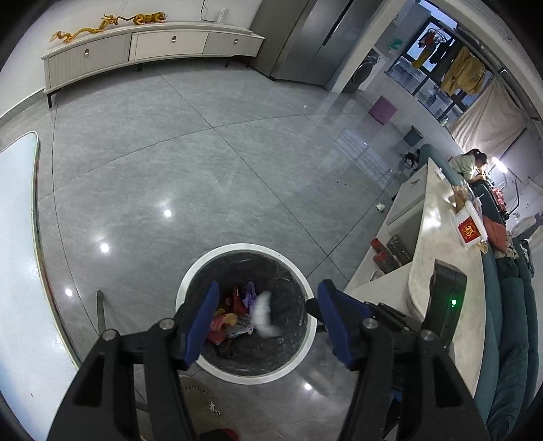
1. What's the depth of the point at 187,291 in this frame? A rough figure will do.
30 centimeters
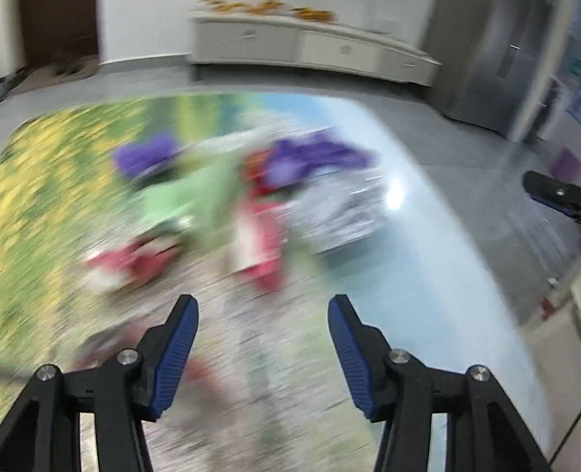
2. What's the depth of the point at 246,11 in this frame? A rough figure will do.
136 centimeters
